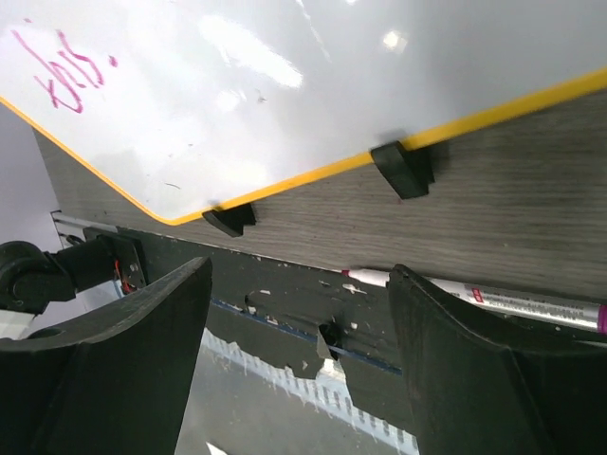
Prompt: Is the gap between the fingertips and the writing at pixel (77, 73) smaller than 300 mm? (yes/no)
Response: yes

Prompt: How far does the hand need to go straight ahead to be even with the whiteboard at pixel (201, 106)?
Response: About 8.2 cm along the axis.

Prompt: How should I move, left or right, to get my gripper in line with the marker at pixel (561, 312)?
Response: Right, judging by the image.

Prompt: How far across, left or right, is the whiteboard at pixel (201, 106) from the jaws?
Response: My estimate is 4.9 cm to the left.

